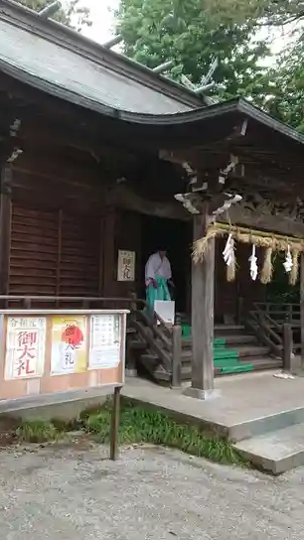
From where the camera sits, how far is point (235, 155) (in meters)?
5.78

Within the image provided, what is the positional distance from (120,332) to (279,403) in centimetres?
247

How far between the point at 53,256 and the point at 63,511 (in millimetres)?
3889

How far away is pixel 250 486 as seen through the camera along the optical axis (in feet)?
13.1

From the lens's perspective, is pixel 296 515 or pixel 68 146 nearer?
pixel 296 515

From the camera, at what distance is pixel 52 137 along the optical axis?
6.09m

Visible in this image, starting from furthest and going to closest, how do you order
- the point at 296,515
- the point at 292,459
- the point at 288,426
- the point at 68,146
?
the point at 68,146 → the point at 288,426 → the point at 292,459 → the point at 296,515

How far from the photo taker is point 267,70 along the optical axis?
46.5 feet

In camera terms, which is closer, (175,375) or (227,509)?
(227,509)

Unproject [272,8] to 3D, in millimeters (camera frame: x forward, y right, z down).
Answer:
(11399, 2756, -5978)

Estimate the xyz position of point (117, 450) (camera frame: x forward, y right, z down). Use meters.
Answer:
(4.41, -0.30, 1.60)

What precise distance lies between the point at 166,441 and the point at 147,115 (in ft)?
11.2

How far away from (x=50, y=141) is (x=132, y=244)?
87.2 inches

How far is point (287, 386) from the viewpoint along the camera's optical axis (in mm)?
6807

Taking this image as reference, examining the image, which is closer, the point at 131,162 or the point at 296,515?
the point at 296,515

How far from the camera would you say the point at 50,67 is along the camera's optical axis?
7231mm

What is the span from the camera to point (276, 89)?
43.8 ft

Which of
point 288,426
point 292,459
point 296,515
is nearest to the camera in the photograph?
point 296,515

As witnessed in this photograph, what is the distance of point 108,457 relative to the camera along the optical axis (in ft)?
14.5

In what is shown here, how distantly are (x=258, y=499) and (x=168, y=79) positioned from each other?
354 inches

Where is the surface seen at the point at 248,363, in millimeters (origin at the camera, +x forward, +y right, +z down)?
(7783, 1517, 1471)

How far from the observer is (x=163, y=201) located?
7210mm

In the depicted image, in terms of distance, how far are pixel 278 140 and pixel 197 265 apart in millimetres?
1717
